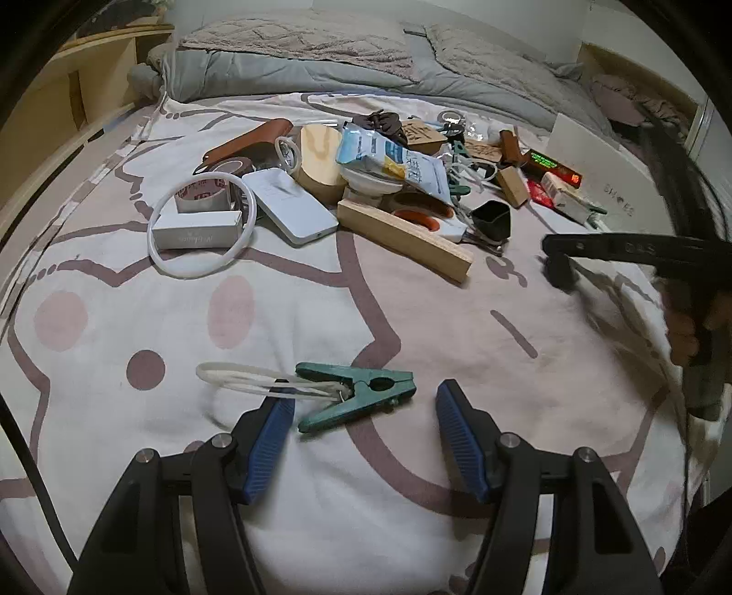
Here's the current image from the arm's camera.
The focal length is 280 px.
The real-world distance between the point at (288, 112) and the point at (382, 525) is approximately 0.471 metres.
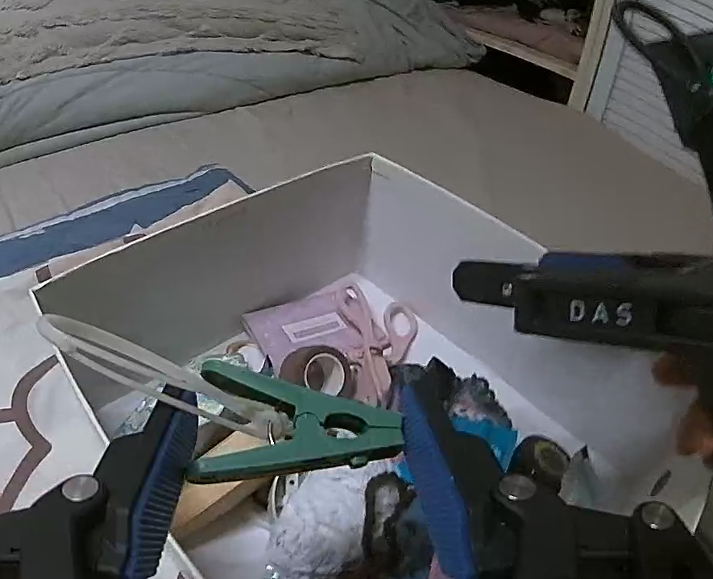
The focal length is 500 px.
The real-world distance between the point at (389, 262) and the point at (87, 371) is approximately 0.244 metres.
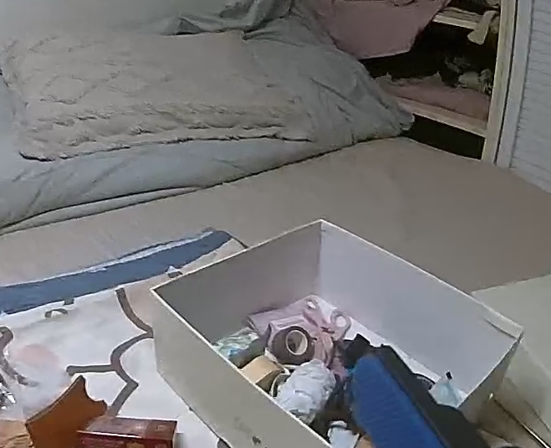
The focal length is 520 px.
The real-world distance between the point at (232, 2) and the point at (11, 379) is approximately 1.349 metres.
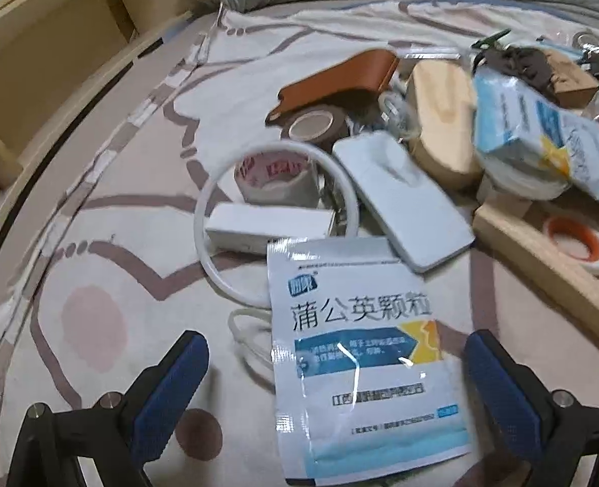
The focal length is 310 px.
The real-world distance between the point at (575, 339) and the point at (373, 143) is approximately 0.140 metres.
